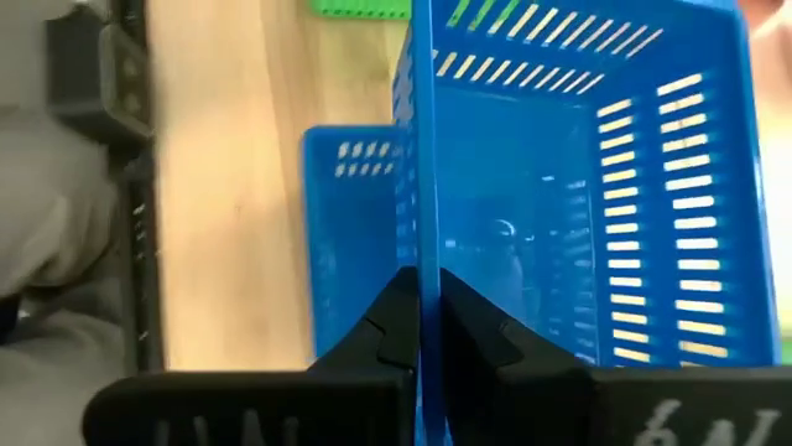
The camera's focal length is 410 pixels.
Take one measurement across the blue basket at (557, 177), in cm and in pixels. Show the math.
Real size ≈ 16.5 cm
Edges: (309, 219), (758, 171)
Apparent size = sqrt((758 - 309)^2 + (219 - 171)^2) = 452 px
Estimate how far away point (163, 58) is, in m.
0.230
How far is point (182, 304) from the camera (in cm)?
21.8
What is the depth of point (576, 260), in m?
0.179
